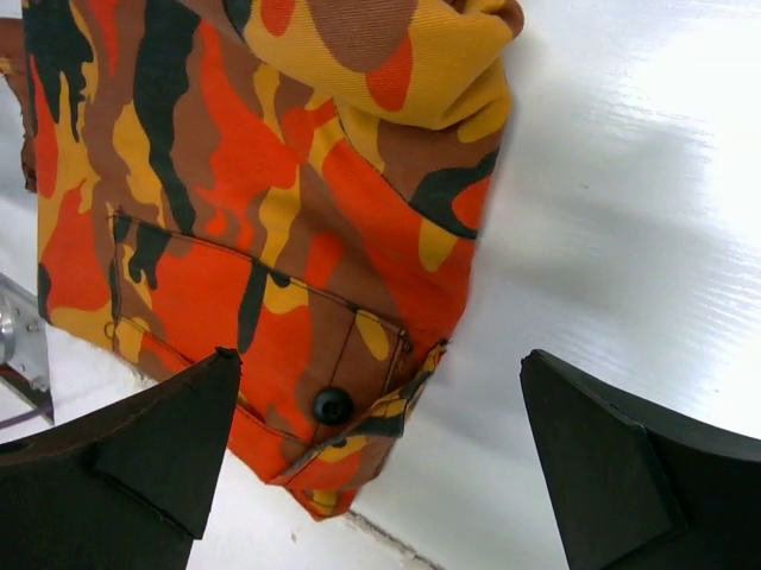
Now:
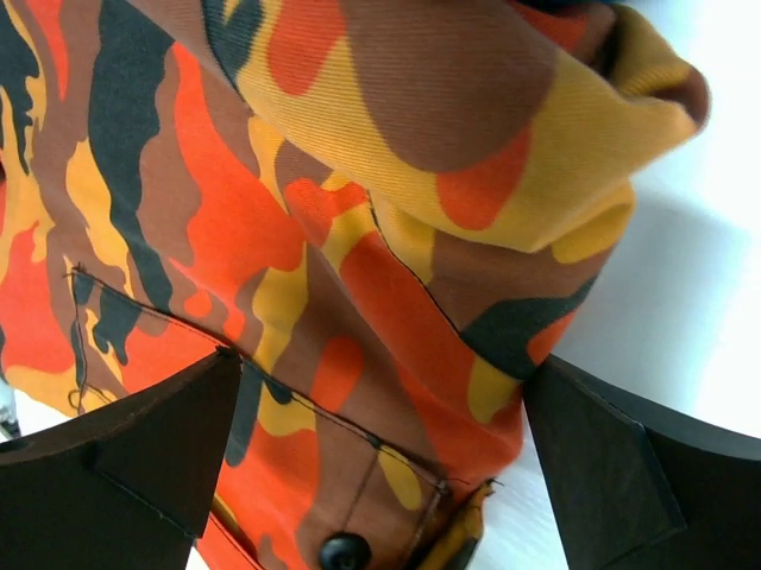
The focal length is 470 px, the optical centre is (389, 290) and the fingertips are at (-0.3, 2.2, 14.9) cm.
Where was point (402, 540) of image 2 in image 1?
[375, 386]
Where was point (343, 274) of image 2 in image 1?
[324, 175]
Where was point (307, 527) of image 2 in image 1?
[303, 384]
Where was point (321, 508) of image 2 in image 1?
[313, 368]
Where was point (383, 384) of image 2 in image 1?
[357, 260]
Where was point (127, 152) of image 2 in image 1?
[164, 107]
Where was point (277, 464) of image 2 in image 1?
[279, 337]
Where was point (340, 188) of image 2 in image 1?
[318, 107]
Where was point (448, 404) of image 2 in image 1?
[406, 265]
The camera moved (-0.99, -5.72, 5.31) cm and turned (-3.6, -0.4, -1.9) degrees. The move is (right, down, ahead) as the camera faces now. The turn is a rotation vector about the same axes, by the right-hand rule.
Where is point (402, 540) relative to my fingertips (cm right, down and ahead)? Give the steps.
Match in image 1: (375, 386)
Lens distortion: small
Corrected for the turn = (375, 386) rotated by (3.6, 0.4, 1.9) degrees = (376, 355)
Parallax in y = 355 - 540 = -185 px
Pixels from centre = 355 - 290 = 65 px
Depth = (focal length × move down - pixels from centre × move ahead) / parallax = (470 × (-5.72) - 65 × 5.31) / (-185) = (-2688.4 - 345.15) / (-185) = -3033.55 / (-185) = 16.4 cm
Right of the camera = (x - centre x) × depth / focal length = (402 - 389) × 16.4 / 470 = 0.5 cm
Down from the camera = (y - centre y) × depth / focal length = (540 - 290) × 16.4 / 470 = 8.7 cm
Offset = (right, down, depth) - fingertips = (0.5, 8.7, 16.4) - (-0.3, 2.2, 14.9) = (0.8, 6.5, 1.5) cm
Would the fingertips close on that exact spot? no
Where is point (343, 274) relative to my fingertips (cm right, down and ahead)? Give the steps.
Match in image 1: (324, 175)
Lens distortion: small
Corrected for the turn = (324, 175) rotated by (3.6, 0.4, 1.9) degrees = (331, 141)
Parallax in y = 141 - 274 = -133 px
Pixels from centre = 141 - 290 = -149 px
Depth = (focal length × move down - pixels from centre × move ahead) / parallax = (470 × (-5.72) - (-149) × 5.31) / (-133) = (-2688.4 - (-791.19)) / (-133) = -1897.21 / (-133) = 14.3 cm
Right of the camera = (x - centre x) × depth / focal length = (343 - 389) × 14.3 / 470 = -1.4 cm
Down from the camera = (y - centre y) × depth / focal length = (274 - 290) × 14.3 / 470 = -0.5 cm
Offset = (right, down, depth) - fingertips = (-1.4, -0.5, 14.3) - (-0.3, 2.2, 14.9) = (-1.1, -2.7, -0.6) cm
Would the fingertips close on that exact spot? no
